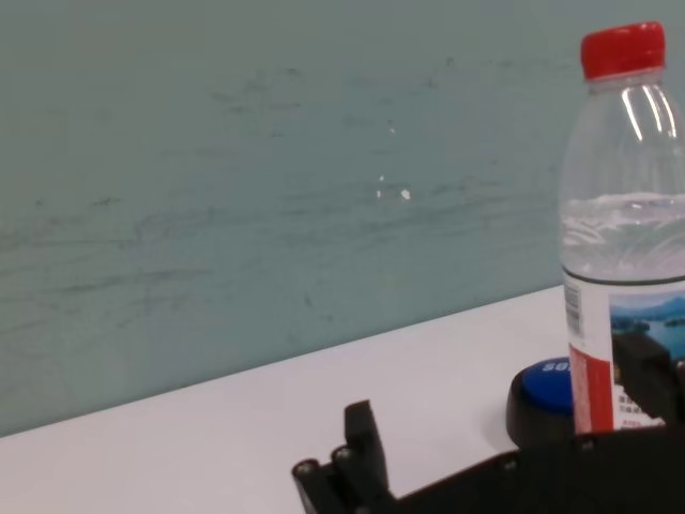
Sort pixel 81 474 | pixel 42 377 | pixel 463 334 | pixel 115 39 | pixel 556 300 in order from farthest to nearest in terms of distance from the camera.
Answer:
pixel 556 300, pixel 463 334, pixel 42 377, pixel 115 39, pixel 81 474

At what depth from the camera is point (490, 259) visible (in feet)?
2.068

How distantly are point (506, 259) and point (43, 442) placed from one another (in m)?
0.435

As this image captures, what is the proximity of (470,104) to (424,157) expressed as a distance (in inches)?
2.55

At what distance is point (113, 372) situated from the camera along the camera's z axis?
0.521 metres

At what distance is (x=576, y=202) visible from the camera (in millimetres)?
276

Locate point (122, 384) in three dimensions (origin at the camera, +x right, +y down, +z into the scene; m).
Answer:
(-0.185, 0.094, 0.526)

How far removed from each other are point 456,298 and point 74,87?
0.376m

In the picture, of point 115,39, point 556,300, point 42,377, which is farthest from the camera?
point 556,300

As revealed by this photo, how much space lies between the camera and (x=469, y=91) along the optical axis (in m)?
0.583

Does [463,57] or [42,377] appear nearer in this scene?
[42,377]

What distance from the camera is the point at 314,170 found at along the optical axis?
546 mm

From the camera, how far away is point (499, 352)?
523 millimetres

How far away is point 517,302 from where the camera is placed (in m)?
0.630

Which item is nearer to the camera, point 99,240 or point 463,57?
point 99,240

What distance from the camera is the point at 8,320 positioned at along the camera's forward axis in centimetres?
48.5

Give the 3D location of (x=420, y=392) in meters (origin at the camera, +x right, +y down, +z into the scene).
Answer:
(0.051, 0.091, 0.474)

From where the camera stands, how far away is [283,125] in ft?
1.734

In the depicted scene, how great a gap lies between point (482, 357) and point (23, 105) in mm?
389

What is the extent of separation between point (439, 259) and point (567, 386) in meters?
0.253

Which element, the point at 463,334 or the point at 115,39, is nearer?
the point at 115,39

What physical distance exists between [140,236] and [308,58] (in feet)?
0.643

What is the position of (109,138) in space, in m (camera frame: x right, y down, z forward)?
(-0.180, -0.097, 0.483)
